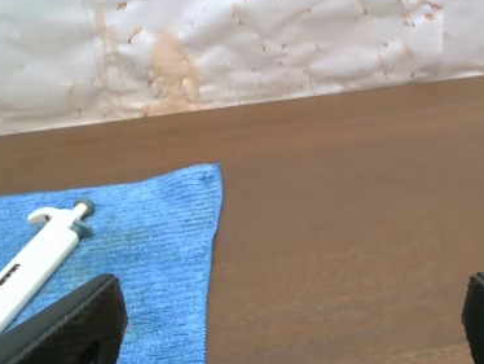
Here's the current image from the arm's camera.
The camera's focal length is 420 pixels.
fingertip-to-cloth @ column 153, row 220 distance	327mm
